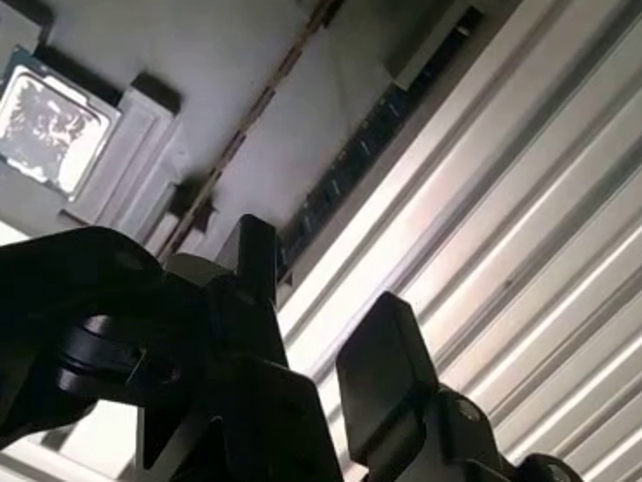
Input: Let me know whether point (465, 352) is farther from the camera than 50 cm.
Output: No.
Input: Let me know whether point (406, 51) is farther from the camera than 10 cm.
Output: Yes.
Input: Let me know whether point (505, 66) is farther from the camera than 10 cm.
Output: Yes.
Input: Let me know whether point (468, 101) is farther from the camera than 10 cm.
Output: Yes.
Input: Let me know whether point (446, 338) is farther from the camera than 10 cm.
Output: Yes.
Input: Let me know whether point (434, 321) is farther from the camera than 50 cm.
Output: No.
